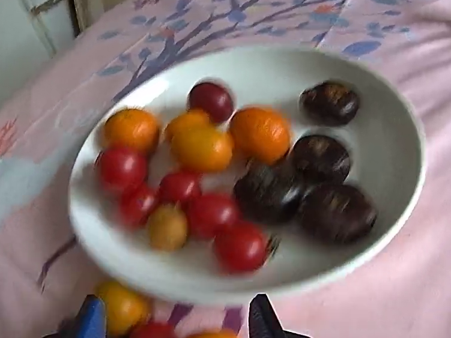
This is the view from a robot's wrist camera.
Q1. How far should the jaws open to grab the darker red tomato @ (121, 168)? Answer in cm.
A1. about 3.6 cm

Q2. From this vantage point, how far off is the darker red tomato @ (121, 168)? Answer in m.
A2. about 0.255 m

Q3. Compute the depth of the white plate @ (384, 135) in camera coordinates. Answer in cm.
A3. about 23.2 cm

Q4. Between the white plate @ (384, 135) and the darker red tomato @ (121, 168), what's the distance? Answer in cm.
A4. about 19.1 cm

